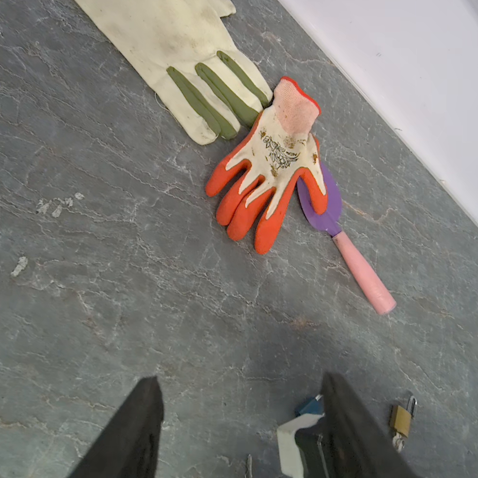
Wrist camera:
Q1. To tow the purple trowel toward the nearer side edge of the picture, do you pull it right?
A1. yes

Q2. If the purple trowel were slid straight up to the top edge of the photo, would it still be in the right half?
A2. yes

